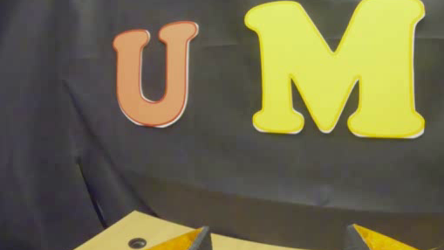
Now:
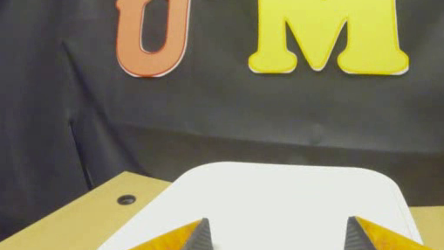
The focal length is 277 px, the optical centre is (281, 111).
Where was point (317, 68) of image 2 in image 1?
[326, 130]
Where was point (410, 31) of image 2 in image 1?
[427, 88]
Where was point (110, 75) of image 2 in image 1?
[113, 118]
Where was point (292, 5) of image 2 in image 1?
[298, 60]
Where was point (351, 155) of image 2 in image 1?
[360, 216]
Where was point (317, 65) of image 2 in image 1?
[325, 128]
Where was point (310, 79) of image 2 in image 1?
[319, 140]
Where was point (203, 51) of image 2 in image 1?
[205, 104]
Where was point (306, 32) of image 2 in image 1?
[314, 91]
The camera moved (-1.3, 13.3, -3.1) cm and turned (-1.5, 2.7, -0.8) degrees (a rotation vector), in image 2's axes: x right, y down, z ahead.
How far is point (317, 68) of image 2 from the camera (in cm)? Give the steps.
Same point in image 1: (326, 130)
Lens distortion: too large to triangulate
Depth ≈ 57.6 cm
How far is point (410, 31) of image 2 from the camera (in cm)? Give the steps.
Same point in image 1: (427, 88)
Lens distortion: too large to triangulate
Depth ≈ 49.3 cm
